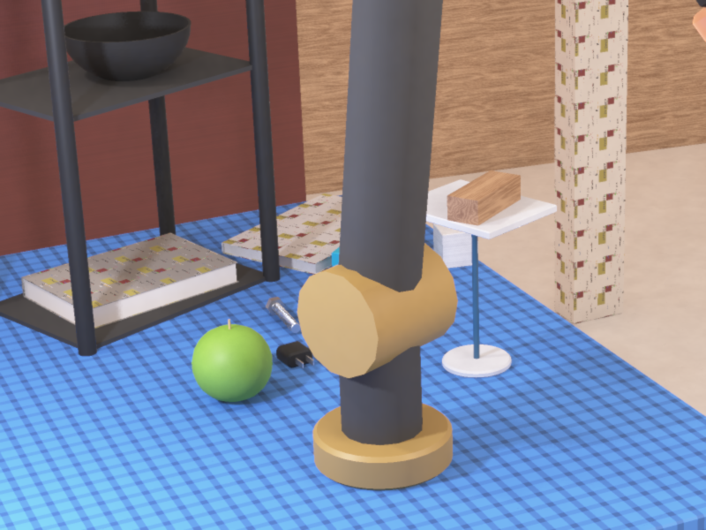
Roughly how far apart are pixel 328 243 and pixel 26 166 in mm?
571

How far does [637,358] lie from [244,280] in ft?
7.010

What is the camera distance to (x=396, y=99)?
1.514m

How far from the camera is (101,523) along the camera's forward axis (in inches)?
63.35

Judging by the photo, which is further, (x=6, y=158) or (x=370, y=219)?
(x=6, y=158)

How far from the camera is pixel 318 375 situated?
188.8 centimetres

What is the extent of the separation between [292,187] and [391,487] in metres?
1.160

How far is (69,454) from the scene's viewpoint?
1740 mm

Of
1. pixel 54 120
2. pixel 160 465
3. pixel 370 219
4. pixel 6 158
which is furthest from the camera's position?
pixel 6 158

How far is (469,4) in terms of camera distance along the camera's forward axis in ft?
17.180

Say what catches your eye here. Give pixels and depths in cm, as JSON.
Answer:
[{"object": "charger", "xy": [295, 354], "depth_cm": 190.4}, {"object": "bolt", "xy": [281, 312], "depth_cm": 202.0}]

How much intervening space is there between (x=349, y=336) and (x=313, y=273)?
0.568 metres

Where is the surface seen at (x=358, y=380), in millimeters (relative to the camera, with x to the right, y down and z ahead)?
(5, 107, 1636)

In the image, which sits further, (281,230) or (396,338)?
(281,230)

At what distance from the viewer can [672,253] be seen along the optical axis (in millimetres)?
4726

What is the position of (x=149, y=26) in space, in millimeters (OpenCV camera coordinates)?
(-240, -281, 2084)

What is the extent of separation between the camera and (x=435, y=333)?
1.651 metres

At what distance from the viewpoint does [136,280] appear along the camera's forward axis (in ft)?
6.838
